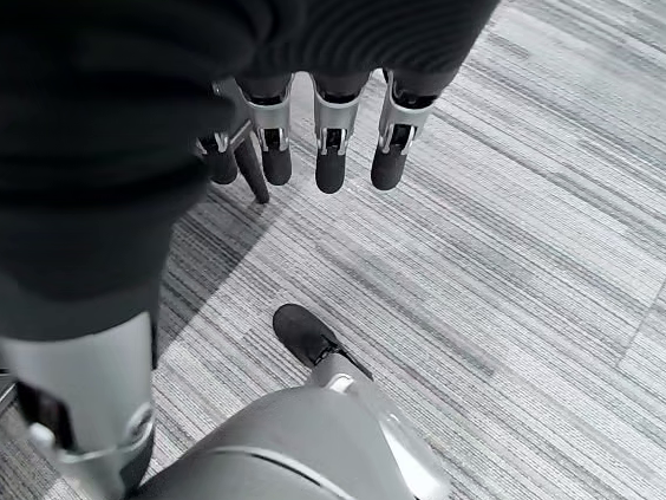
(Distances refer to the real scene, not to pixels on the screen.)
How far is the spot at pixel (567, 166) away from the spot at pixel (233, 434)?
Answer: 71.3 centimeters
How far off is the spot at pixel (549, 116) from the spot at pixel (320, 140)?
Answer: 67.0 centimeters
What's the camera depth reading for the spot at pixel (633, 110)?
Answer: 69.0 centimeters
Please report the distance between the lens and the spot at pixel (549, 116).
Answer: 68.8 centimeters
